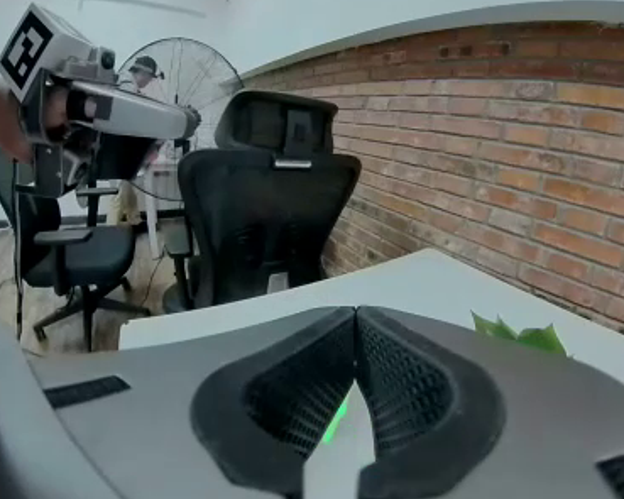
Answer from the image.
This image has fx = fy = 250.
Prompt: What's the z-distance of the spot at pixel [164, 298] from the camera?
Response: 1558mm

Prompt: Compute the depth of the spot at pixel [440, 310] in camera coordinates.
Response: 504mm

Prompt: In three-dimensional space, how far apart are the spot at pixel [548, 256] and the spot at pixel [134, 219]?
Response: 2893mm

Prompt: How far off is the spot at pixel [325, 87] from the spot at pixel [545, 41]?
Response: 937mm

